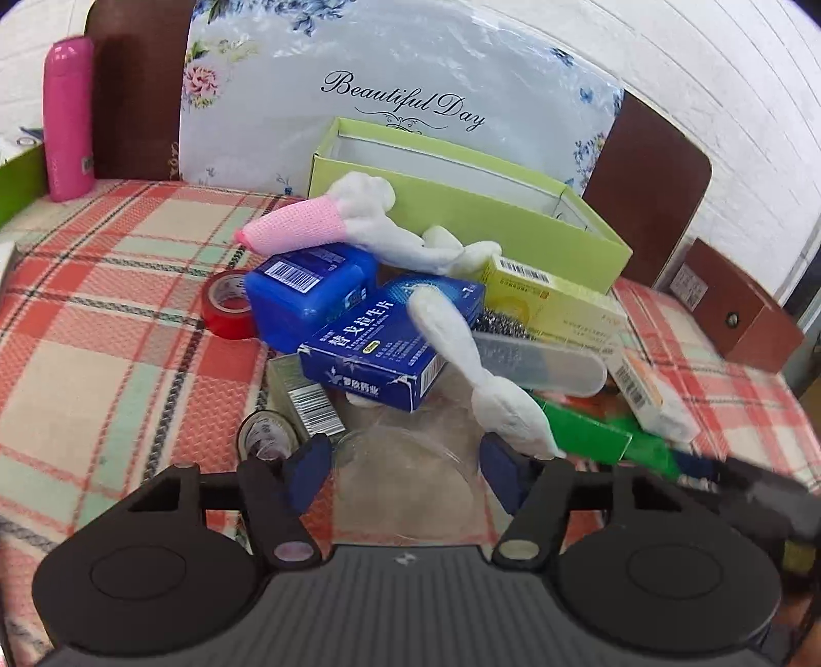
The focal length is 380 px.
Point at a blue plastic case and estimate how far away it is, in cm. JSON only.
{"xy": [300, 290], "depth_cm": 18.0}
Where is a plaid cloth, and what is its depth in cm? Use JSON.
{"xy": [118, 385], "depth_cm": 16.6}
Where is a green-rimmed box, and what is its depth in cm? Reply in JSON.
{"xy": [483, 197], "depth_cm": 25.1}
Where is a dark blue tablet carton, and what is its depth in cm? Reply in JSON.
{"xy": [372, 353], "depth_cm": 16.1}
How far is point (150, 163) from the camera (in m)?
0.333
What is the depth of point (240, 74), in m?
0.284
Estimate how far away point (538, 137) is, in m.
0.361
